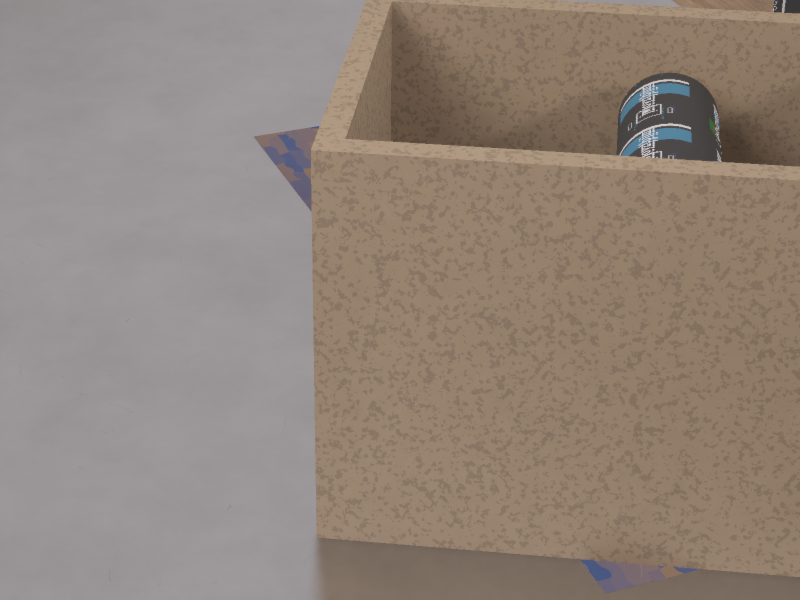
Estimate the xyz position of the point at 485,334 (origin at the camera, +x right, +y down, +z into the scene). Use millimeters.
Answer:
(41, 16, 928)

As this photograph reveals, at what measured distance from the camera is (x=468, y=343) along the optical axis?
0.932 meters

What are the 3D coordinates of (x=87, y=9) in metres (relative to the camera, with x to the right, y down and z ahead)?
(-0.259, -0.241, 1.618)

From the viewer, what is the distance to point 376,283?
922 millimetres

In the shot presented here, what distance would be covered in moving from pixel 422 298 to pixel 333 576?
154 mm

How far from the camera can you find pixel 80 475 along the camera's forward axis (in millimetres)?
1047

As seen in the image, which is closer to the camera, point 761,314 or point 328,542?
point 761,314

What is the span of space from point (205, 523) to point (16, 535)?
3.80 inches

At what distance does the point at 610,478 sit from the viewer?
0.961 metres

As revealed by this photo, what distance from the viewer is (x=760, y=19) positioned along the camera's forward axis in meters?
1.032

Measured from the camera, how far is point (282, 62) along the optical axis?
1.528m

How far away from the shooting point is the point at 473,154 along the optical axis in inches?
34.97

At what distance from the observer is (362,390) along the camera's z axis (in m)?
0.953

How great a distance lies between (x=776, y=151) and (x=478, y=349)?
0.781ft

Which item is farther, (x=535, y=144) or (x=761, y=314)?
(x=535, y=144)

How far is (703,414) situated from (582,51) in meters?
0.225

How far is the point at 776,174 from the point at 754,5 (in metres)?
3.226

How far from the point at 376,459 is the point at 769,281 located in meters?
0.215

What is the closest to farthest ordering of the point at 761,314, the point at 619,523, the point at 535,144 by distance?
the point at 761,314
the point at 619,523
the point at 535,144

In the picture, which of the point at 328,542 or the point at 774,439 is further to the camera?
the point at 328,542

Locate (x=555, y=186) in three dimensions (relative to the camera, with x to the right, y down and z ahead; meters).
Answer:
(0.070, -0.051, 0.885)

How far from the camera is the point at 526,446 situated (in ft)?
3.142

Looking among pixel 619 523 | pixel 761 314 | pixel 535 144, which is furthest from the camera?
pixel 535 144
